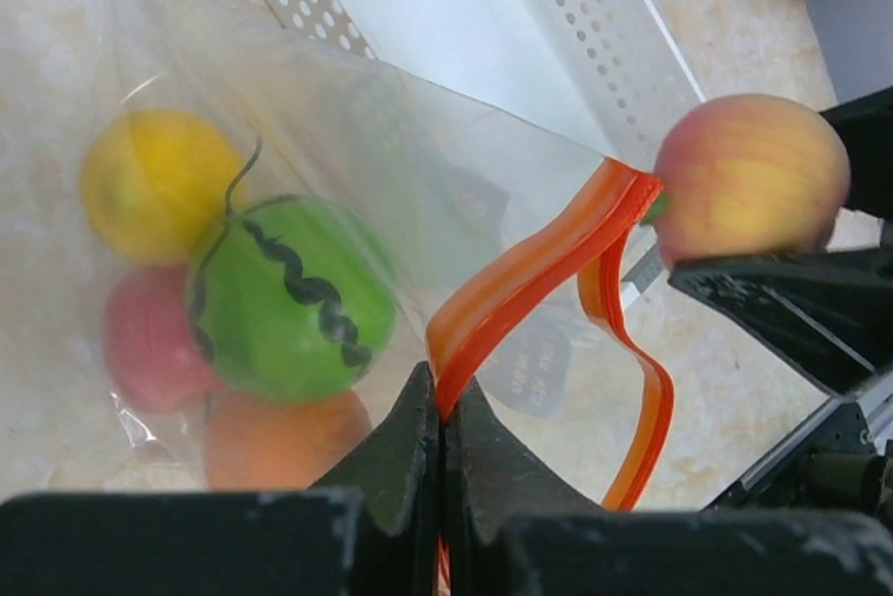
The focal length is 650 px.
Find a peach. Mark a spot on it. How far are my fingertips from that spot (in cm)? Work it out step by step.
Where the fingertips would meet: at (446, 383), depth ≈ 14.9 cm
Peach: at (754, 165), depth ≈ 23.2 cm
Forward = object depth - fingertip depth = 23.2 - 14.9 = 8.3 cm
Right of the fingertips ≈ 11.1 cm
Down from the fingertips ≈ -6.7 cm
Distance = √(forward² + right² + down²) = √(8.3² + 11.1² + (-6.7)²) = 15.4 cm
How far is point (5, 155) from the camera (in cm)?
32.6
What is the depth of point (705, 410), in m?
0.545
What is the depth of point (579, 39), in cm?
48.8
